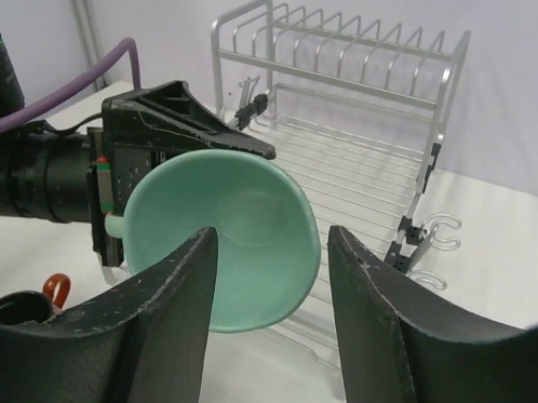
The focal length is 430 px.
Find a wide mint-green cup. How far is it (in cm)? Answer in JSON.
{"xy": [229, 190], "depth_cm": 21.2}
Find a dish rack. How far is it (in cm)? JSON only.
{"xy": [341, 97], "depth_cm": 71.5}
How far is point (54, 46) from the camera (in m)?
0.848
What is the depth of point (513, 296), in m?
0.501
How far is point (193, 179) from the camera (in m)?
0.202
